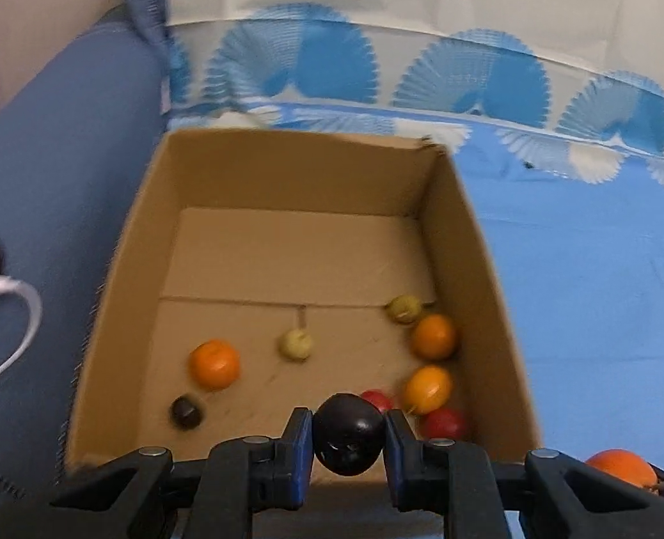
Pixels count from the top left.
> Find the depth of the surface at [487, 534]. Use millimeters.
The surface at [487, 534] sits 62mm from the camera.
> Which is closer to where the photo was taken from, the surface at [103, 328] or the surface at [239, 179]?
Of the surface at [103, 328] and the surface at [239, 179], the shallower in depth is the surface at [103, 328].
> How far off is the surface at [59, 195] from whoever took this picture? Use millimeters.
Seen from the camera, the surface at [59, 195] lies at a depth of 361mm.
> What's the camera depth reading for the surface at [636, 327]? Use millimeters.
The camera is separated from the surface at [636, 327] by 474mm.
